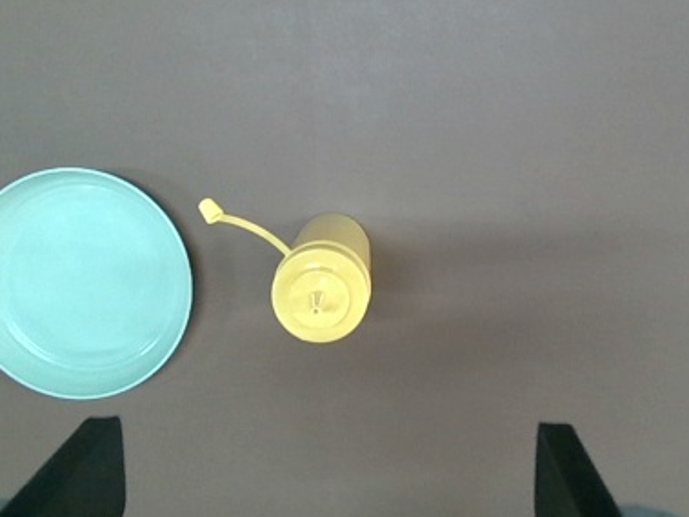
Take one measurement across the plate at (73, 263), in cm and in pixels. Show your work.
Physical span: about 19.7 cm
Edges: (75, 168), (75, 397)
Span in the image = 397 - 168 = 229 px
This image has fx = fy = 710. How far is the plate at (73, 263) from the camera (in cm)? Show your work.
Depth = focal length * physical span / span in the image = 710 * 19.7 / 229 = 61.1 cm
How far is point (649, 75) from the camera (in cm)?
58.9
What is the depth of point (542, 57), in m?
0.589
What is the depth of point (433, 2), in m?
0.586
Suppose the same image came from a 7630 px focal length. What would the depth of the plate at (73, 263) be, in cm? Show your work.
Depth = focal length * physical span / span in the image = 7630 * 19.7 / 229 = 656.4 cm
